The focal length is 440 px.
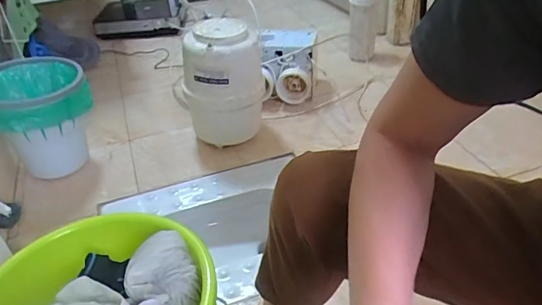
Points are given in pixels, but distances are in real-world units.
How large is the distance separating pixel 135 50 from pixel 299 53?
82.3 centimetres

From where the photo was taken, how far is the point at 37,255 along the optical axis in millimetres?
638

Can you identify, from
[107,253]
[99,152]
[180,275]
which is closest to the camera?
[180,275]

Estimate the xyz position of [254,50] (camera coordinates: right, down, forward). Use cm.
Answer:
(-4.8, -29.1, 124.5)

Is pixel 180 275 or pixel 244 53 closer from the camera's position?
pixel 180 275

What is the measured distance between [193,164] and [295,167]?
883mm

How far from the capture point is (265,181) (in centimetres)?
120.2

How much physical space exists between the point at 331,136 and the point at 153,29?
114.7cm

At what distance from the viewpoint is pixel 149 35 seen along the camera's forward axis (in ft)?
6.79

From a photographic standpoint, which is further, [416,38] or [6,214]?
[6,214]

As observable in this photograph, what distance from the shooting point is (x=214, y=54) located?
112.4 centimetres

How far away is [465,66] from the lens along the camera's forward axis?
301 mm

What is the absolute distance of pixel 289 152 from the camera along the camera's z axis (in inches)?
51.04

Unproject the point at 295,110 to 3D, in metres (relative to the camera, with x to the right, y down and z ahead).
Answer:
(0.081, -0.142, 1.470)

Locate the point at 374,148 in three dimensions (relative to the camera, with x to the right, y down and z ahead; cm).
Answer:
(9.5, -0.4, 40.1)

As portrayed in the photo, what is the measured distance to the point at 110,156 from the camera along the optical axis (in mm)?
1287

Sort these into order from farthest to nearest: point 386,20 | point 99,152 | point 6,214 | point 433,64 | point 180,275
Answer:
point 386,20 > point 99,152 > point 6,214 > point 180,275 > point 433,64

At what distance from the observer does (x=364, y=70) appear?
158.0 centimetres

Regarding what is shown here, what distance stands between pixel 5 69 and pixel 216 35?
54.0 centimetres

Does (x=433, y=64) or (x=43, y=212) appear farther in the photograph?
(x=43, y=212)

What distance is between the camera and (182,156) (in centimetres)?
131.2

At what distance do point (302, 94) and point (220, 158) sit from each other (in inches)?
15.49

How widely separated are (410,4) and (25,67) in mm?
1354
